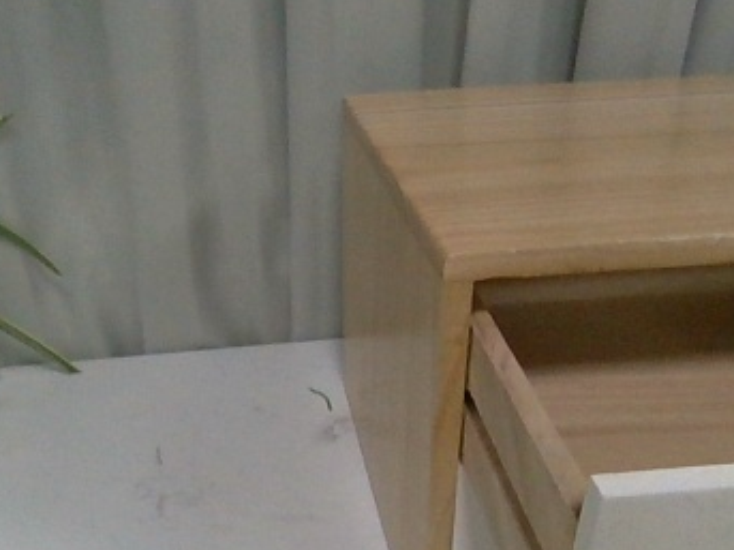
Given the spot at column 135, row 546 and the spot at column 664, row 227, return the one farther from the camera.
Options: the spot at column 135, row 546 | the spot at column 664, row 227

the spot at column 135, row 546

If you stretched a string from the spot at column 135, row 546 straight to the spot at column 5, row 503, how long would it be?
Options: 6.1 centimetres | 15.1 centimetres | 9.6 centimetres

9.6 centimetres

What's the camera depth reading for the spot at column 595, row 533?
Options: 6.7 centimetres | 38.8 centimetres | 12.0 centimetres | 21.6 centimetres

21.6 centimetres

Guess how far the spot at column 292, row 268 is from the lens.
Options: 64.9 centimetres | 202.6 centimetres | 114.7 centimetres

64.9 centimetres

What depth would a depth sensor at the camera report for the spot at column 292, row 414?
Options: 12.8 centimetres | 128.8 centimetres | 27.6 centimetres | 59.6 centimetres

59.6 centimetres

Can you tell me which is farther away, the spot at column 5, row 503 or the spot at column 429, row 491?
Options: the spot at column 5, row 503 | the spot at column 429, row 491

the spot at column 5, row 503

What is the true 3D distance from the spot at column 429, row 491 to the spot at column 595, row 533?
Options: 6.4 centimetres | 14.4 centimetres | 9.6 centimetres

14.4 centimetres

